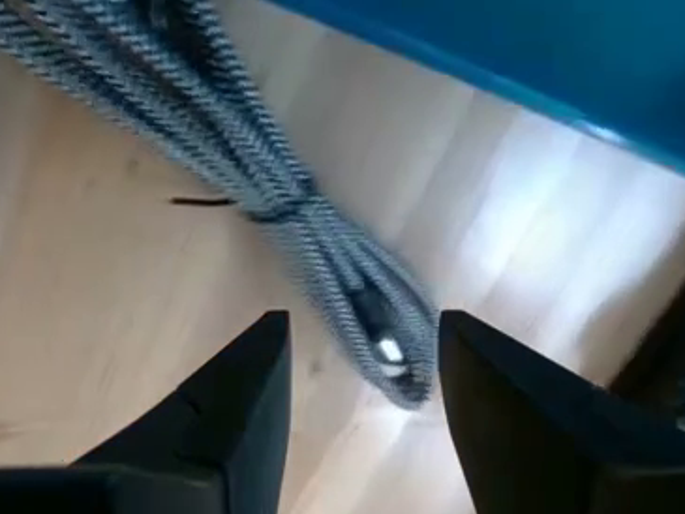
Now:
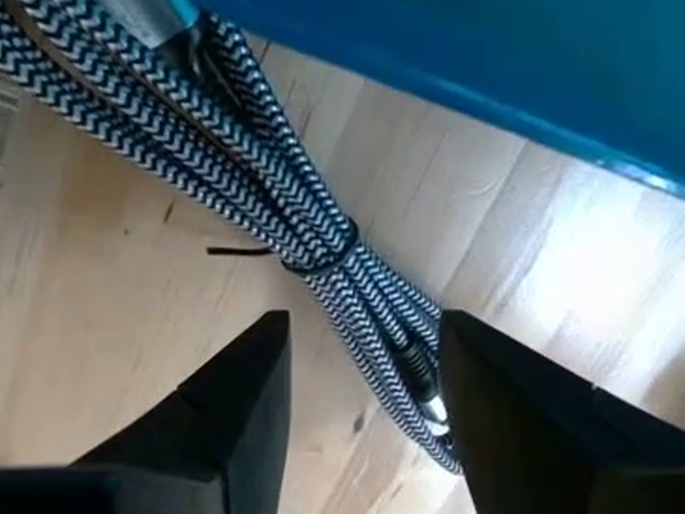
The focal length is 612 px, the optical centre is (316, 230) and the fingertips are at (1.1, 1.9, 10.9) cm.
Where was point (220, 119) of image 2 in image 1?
[180, 71]
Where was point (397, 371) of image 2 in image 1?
[355, 318]
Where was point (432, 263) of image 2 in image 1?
[385, 210]
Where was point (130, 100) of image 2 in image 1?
[93, 53]
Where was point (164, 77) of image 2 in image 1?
[126, 30]
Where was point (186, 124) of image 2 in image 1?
[148, 77]
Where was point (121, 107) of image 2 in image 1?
[84, 60]
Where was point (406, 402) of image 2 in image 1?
[363, 348]
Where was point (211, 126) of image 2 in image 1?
[172, 79]
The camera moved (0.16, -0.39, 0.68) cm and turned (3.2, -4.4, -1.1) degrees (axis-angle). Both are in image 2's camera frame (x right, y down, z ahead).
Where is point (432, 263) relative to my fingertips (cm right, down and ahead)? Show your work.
Match in image 1: (385, 210)
Lens distortion: small
With the camera's turn undone = (385, 210) rotated by (-3.2, 4.4, 1.1) degrees = (433, 246)
Shift in y = 246 - 263 = -17 px
Pixels from centre = 246 - 230 = 16 px
Depth = (focal length · move down - pixels from centre · move ahead) / shift = (612 · (-0.39) - 16 · 0.68) / (-17) = (-238.68 - 10.88) / (-17) = -249.56 / (-17) = 14.7 cm
Right of the camera = (x - centre x) · depth / focal length = (432 - 316) · 14.7 / 612 = 2.8 cm
Down from the camera = (y - centre y) · depth / focal length = (263 - 230) · 14.7 / 612 = 0.8 cm
From the fingertips = (right, down, depth) - fingertips = (2.8, 0.8, 14.7) - (1.1, 1.9, 10.9) = (1.7, -1.1, 3.8) cm
Would closing now pinch that exact spot? no
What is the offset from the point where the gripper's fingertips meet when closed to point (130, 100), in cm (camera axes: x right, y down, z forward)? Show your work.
Match in image 1: (93, 53)
Lens distortion: small
With the camera's turn undone = (93, 53) rotated by (-3.2, 4.4, 1.1) degrees = (151, 90)
Shift in x = 151 - 130 = 21 px
Pixels from centre = 151 - 316 = -165 px
Depth = (focal length · move right - pixels from centre · move ahead) / shift = (612 · 0.16 - (-165) · 0.68) / 21 = (97.92 - (-112.2)) / 21 = 210.12 / 21 = 10.0 cm
Right of the camera = (x - centre x) · depth / focal length = (130 - 316) · 10.0 / 612 = -3.0 cm
Down from the camera = (y - centre y) · depth / focal length = (100 - 230) · 10.0 / 612 = -2.1 cm
From the fingertips = (right, down, depth) - fingertips = (-3.0, -2.1, 10.0) - (1.1, 1.9, 10.9) = (-4.1, -4.0, -0.9) cm
Would closing now pinch that exact spot? no
